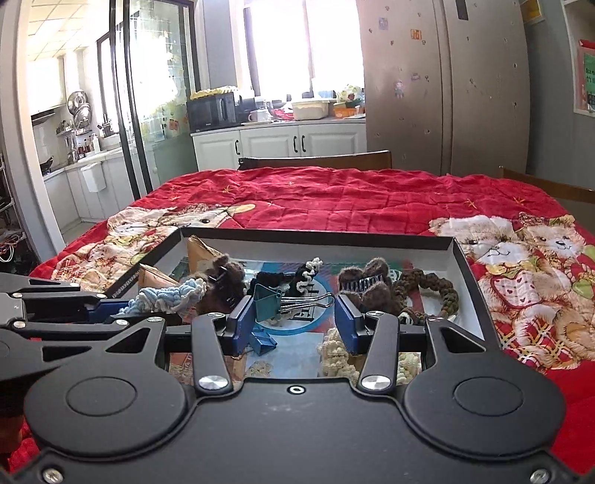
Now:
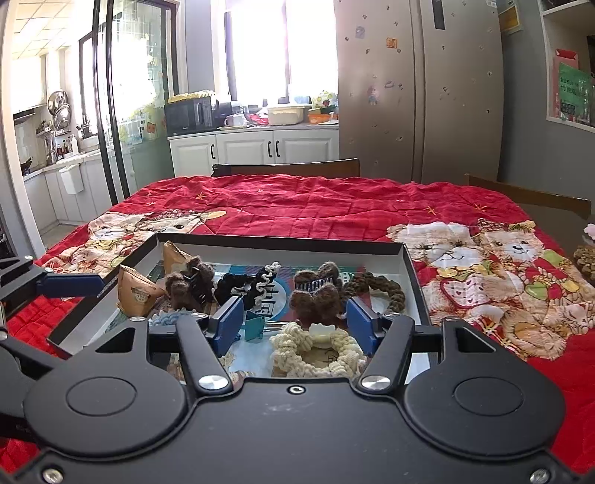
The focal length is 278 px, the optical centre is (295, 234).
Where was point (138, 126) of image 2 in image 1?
[160, 123]
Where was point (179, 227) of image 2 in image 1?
[205, 222]
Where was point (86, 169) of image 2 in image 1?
[108, 167]
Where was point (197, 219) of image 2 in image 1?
[224, 213]
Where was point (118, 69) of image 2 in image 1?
[138, 67]
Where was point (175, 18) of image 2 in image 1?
[193, 15]
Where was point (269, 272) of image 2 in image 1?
[310, 269]
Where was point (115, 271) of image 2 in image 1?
[135, 269]
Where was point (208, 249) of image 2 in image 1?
[238, 244]
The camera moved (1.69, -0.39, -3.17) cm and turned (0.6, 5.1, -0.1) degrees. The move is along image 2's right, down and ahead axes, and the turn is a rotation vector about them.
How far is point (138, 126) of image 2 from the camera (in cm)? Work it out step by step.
Same point in image 1: (160, 123)
Lens distortion: too large to triangulate
Depth ~ 182.4 cm
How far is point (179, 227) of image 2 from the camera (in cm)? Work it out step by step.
Same point in image 1: (205, 222)
Lens distortion: too large to triangulate
Depth ~ 45.2 cm
